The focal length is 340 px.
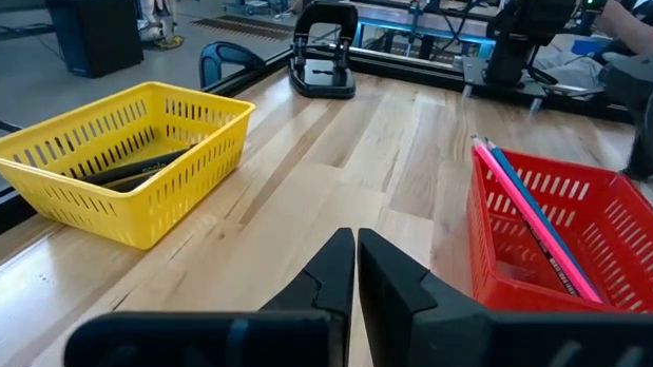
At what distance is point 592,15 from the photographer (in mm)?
494

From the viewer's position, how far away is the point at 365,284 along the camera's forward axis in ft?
0.284

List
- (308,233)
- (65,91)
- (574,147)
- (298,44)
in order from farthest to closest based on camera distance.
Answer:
(65,91), (298,44), (574,147), (308,233)

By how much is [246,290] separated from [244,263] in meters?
0.023

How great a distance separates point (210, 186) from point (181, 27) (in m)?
4.940

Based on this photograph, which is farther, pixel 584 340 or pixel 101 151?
pixel 101 151

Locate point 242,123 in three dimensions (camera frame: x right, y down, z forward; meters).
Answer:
(-0.070, -0.049, 0.283)

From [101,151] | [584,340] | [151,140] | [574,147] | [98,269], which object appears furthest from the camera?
[574,147]

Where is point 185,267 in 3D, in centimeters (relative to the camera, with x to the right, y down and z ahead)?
(-9.0, 5.3, 21.6)

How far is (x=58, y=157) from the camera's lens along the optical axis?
0.245 meters

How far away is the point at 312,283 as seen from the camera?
0.068m

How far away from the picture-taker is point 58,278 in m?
0.200

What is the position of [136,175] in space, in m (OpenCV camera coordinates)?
(-0.149, -0.006, 0.267)

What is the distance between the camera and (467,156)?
14.99 inches

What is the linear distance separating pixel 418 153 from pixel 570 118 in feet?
1.023

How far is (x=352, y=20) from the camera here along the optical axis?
19.36 inches

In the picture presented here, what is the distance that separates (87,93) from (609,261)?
305.6 cm

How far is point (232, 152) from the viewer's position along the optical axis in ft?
0.956

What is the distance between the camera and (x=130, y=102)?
0.297 m

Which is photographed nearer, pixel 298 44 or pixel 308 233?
pixel 308 233

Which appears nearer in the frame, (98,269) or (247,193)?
(98,269)

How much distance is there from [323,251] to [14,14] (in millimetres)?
4262

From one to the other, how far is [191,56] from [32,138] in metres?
3.650
